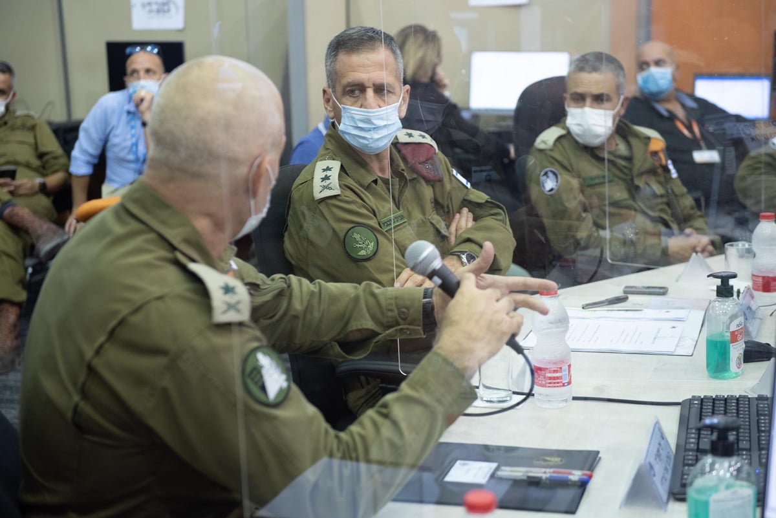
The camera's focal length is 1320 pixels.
the depth at the plastic water bottle at pixel (551, 354)? Answer in cm. Approximately 242cm.
Which is the far one, the black computer keyboard or the surface at (583, 371)? The surface at (583, 371).
Check whether the distance from the camera to the surface at (374, 288) exceeds 410cm. Write 1 for yes and 0 for no. 0
